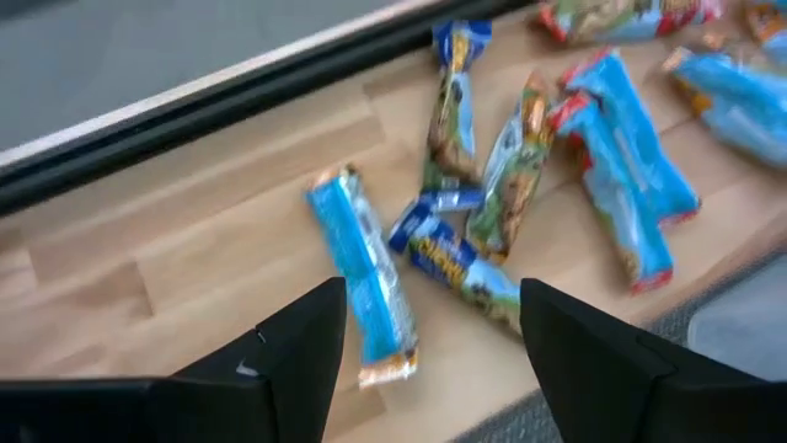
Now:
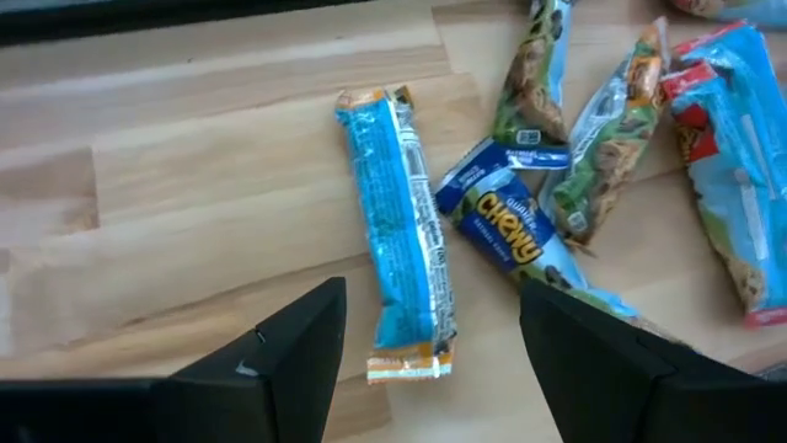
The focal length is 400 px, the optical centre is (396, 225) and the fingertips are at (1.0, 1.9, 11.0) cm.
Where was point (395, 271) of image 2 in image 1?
[366, 310]
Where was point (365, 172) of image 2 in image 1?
[332, 240]
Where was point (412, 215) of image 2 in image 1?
[371, 266]
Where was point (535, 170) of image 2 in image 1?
[459, 208]
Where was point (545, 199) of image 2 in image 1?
[470, 231]
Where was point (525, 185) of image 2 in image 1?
[450, 225]
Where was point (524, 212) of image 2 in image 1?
[451, 246]
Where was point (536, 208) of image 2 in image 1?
[461, 241]
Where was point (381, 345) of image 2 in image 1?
[365, 363]
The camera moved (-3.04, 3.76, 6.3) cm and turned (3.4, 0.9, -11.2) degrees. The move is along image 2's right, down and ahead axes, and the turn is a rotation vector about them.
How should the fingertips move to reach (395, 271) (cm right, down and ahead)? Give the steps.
Same point in image 1: (366, 310)
Lens distortion: small
With the camera's turn undone = (366, 310) rotated by (-3.4, -0.9, 11.2) degrees = (341, 327)
Disparity in y = 327 - 271 = 56 px
Pixels from centre = 327 - 225 = 102 px
Depth = (focal length × move down - pixels from centre × move ahead) / disparity = (400 × 3.76 - 102 × 6.3) / 56 = (1504 - 642.6) / 56 = 861.4 / 56 = 15.4 cm
Right of the camera = (x - centre x) × depth / focal length = (395 - 396) × 15.4 / 400 = 0.0 cm
Down from the camera = (y - centre y) × depth / focal length = (271 - 225) × 15.4 / 400 = 1.8 cm
Offset = (right, down, depth) - fingertips = (0.0, 1.8, 15.4) - (1.0, 1.9, 11.0) = (-1.0, -0.1, 4.4) cm
Between the fingers? no
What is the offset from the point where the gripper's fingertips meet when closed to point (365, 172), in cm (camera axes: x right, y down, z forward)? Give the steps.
Same point in image 1: (332, 240)
Lens distortion: small
With the camera's turn undone = (332, 240) rotated by (-3.4, -0.9, 11.2) degrees = (321, 250)
Disparity in y = 250 - 172 = 78 px
Pixels from centre = 250 - 225 = 25 px
Depth = (focal length × move down - pixels from centre × move ahead) / disparity = (400 × 3.76 - 25 × 6.3) / 78 = (1504 - 157.5) / 78 = 1346.5 / 78 = 17.3 cm
Right of the camera = (x - centre x) × depth / focal length = (365 - 396) × 17.3 / 400 = -1.3 cm
Down from the camera = (y - centre y) × depth / focal length = (172 - 225) × 17.3 / 400 = -2.3 cm
Offset = (right, down, depth) - fingertips = (-1.3, -2.3, 17.3) - (1.0, 1.9, 11.0) = (-2.3, -4.2, 6.3) cm
Between the fingers? no
